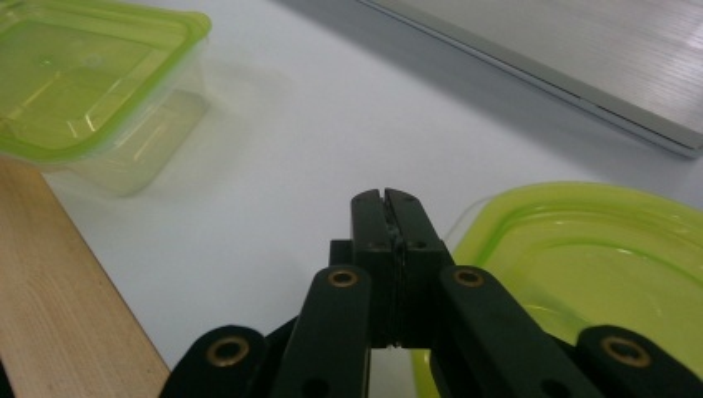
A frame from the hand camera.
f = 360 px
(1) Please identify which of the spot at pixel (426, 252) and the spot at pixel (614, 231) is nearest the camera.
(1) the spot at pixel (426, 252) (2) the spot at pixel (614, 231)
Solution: 1
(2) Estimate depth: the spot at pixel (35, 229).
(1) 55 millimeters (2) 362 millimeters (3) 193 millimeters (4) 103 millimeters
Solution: 3
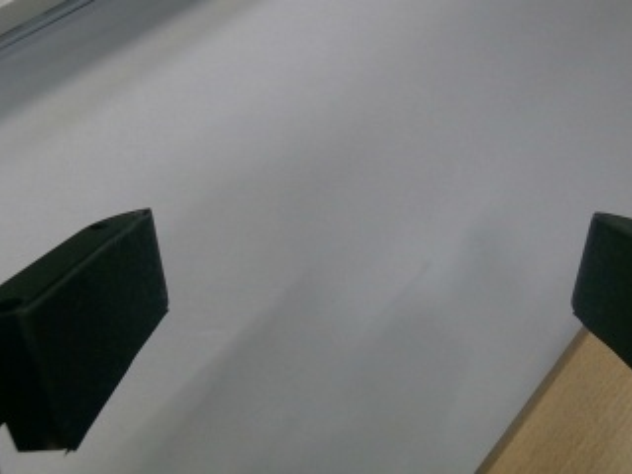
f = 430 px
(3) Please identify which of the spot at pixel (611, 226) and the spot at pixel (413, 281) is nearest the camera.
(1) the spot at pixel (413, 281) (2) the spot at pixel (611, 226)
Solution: 2
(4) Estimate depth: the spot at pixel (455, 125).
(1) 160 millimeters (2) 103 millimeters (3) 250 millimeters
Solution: 1
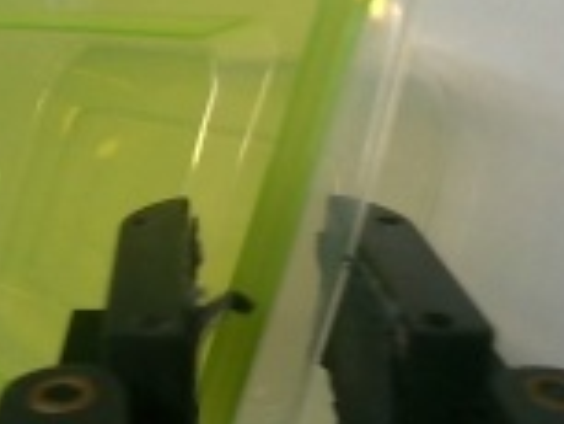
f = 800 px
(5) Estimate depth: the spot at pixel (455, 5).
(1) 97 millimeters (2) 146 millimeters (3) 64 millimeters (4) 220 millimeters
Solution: 2
